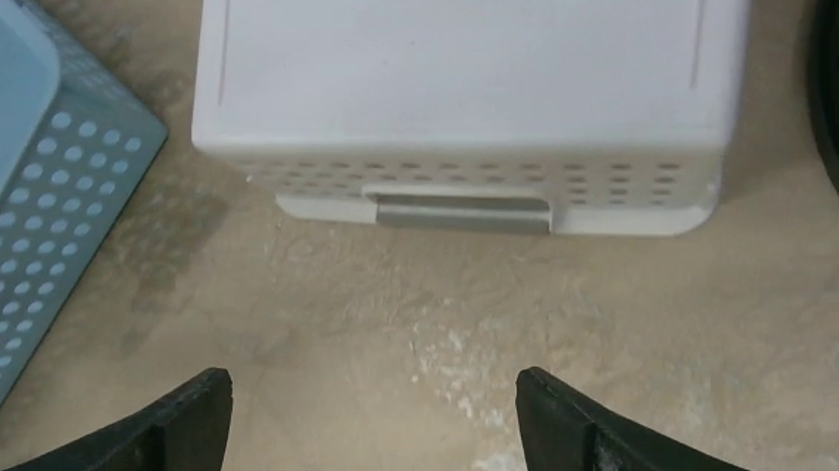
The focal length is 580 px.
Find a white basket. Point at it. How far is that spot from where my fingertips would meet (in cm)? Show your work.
Where the fingertips would meet: pixel (373, 379), depth: about 15.0 cm
White basket: pixel (471, 93), depth: about 18.6 cm
Forward = object depth - fingertip depth = 18.6 - 15.0 = 3.6 cm
Right of the fingertips: about 3.2 cm
Down from the fingertips: about -8.8 cm
Distance = sqrt(forward^2 + right^2 + down^2) = sqrt(3.6^2 + 3.2^2 + (-8.8)^2) = 10.0 cm
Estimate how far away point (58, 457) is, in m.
0.090
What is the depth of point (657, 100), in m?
0.165
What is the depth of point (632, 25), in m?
0.168
